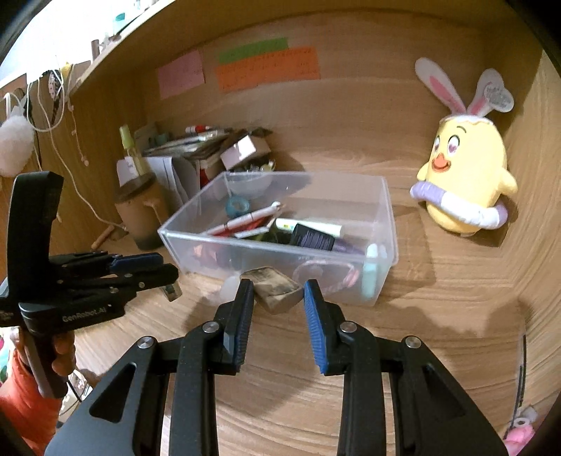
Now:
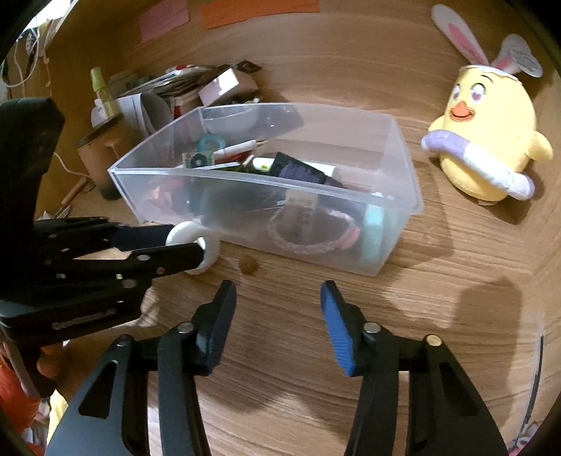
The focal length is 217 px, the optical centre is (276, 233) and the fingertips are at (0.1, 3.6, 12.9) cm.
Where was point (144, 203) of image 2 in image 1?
[188, 258]
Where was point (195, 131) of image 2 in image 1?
[221, 192]
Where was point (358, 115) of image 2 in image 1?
[356, 178]
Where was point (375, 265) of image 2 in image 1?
[372, 299]
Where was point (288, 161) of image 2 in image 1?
[307, 231]
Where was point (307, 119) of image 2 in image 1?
[314, 180]
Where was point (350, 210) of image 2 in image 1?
[351, 262]
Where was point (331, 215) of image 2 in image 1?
[339, 268]
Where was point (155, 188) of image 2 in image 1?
[197, 245]
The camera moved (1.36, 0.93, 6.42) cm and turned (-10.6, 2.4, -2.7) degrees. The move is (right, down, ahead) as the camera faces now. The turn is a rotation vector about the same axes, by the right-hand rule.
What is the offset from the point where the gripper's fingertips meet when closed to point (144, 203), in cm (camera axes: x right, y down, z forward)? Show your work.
Same point in image 1: (188, 258)
Lens distortion: too large to triangulate
Depth ≈ 19.0 cm
Right of the camera ≈ -13.5 cm
Down from the camera ≈ -3.0 cm
From the fingertips = (right, down, depth) - fingertips = (-13.5, -3.0, 19.0) - (0.1, 3.6, 12.9) = (-13.6, -6.6, 6.1) cm
Would closing now pinch that exact spot? no
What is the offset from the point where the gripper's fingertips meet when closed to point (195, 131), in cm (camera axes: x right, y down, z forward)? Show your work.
Same point in image 1: (221, 192)
Lens distortion: too large to triangulate
Depth ≈ 26.6 cm
Right of the camera ≈ -11.4 cm
Down from the camera ≈ -14.4 cm
From the fingertips = (right, down, depth) - fingertips = (-11.4, -14.4, 26.6) - (0.1, 3.6, 12.9) = (-11.5, -18.0, 13.7) cm
Would closing now pinch that exact spot? no
